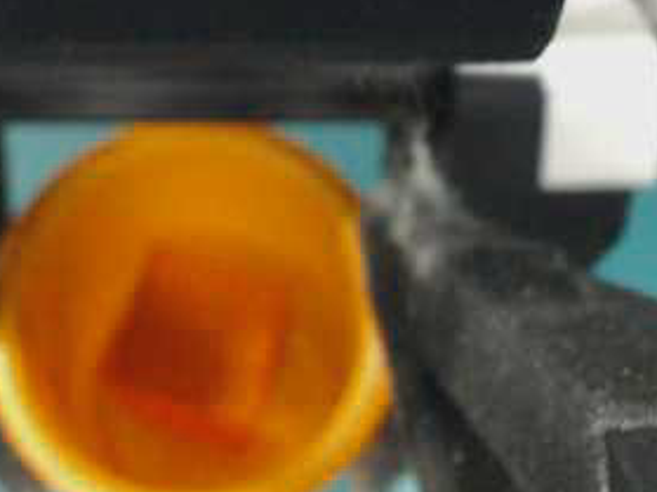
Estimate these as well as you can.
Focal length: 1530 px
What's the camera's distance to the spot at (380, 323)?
Maybe 14.9cm.
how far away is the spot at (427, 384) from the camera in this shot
Roughly 13.5cm from the viewpoint.
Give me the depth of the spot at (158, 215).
It's 16.2cm away.
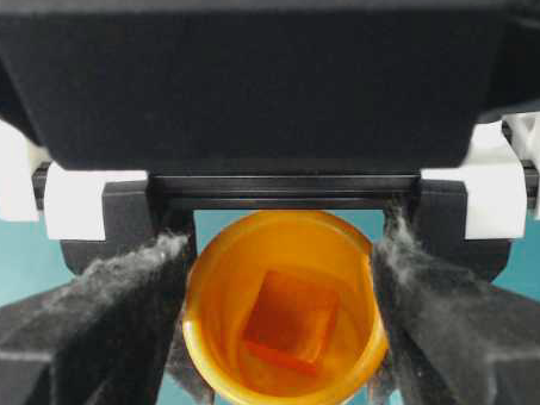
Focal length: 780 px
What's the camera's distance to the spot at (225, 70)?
Maybe 8.2cm.
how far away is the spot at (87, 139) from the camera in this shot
Roughly 9.1cm from the viewpoint.
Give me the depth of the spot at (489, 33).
It's 7.7cm away.
